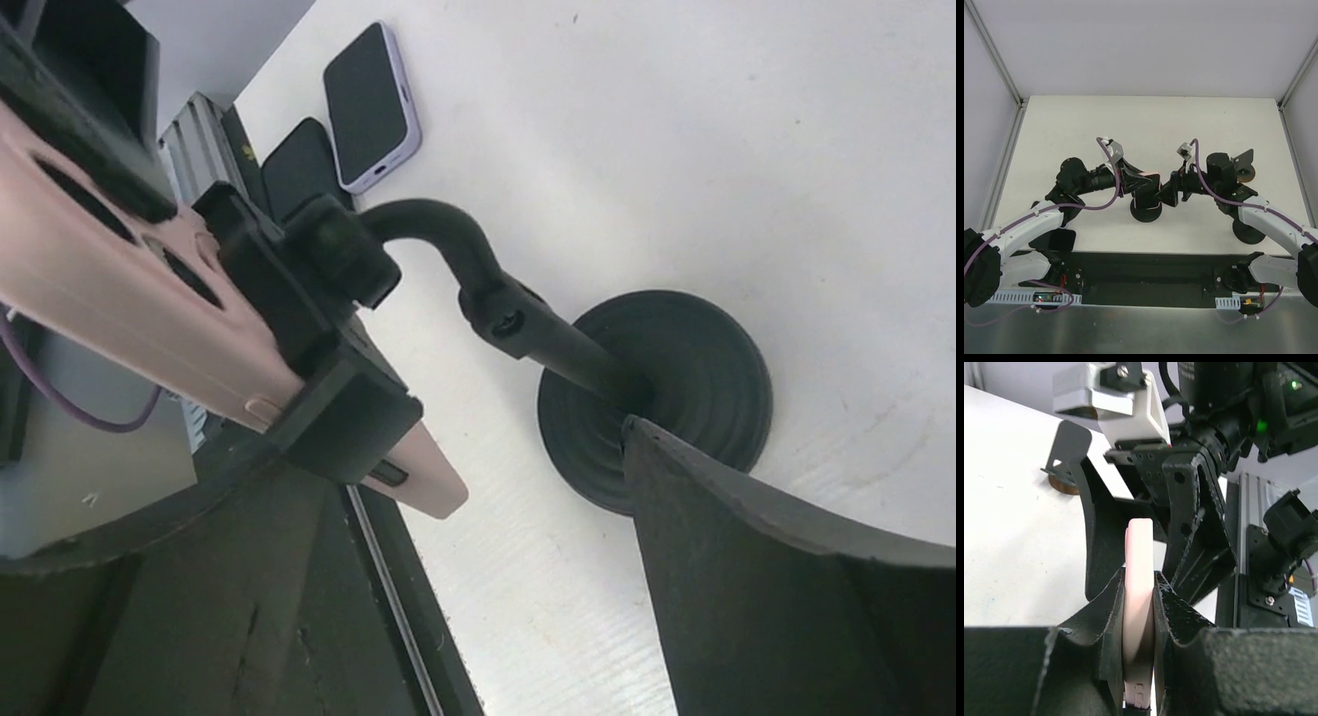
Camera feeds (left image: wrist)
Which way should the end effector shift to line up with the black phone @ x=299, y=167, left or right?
left
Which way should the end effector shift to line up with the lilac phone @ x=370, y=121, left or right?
left
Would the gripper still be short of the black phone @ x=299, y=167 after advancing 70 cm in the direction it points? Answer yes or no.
no
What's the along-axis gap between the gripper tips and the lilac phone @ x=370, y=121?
around 35.0 cm
